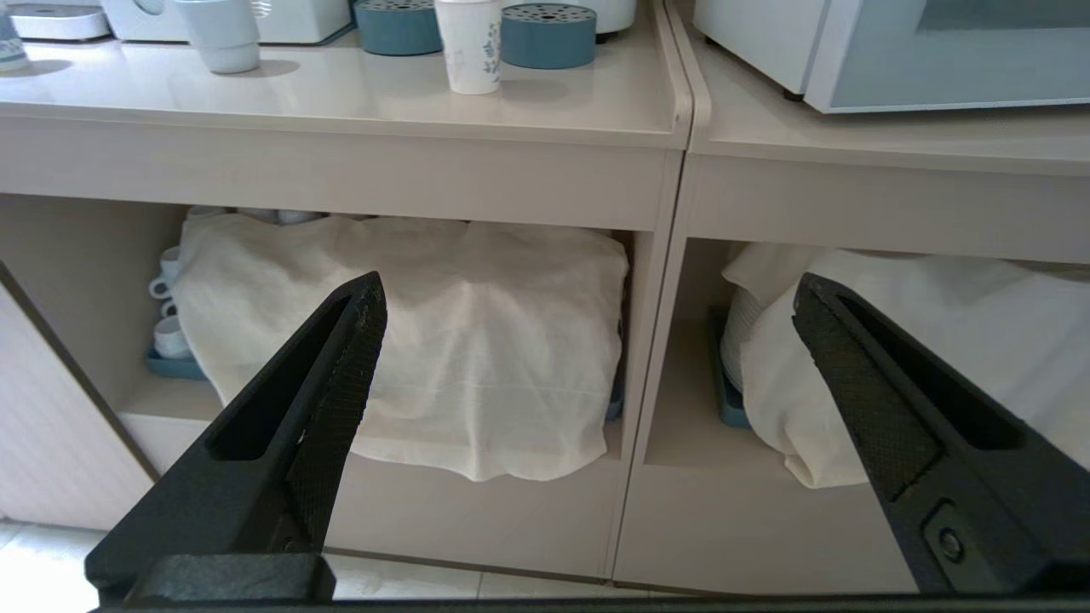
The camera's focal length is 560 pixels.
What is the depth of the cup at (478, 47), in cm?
55.0
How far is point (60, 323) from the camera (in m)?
0.767
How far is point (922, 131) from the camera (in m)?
0.510
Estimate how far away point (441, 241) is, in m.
0.883
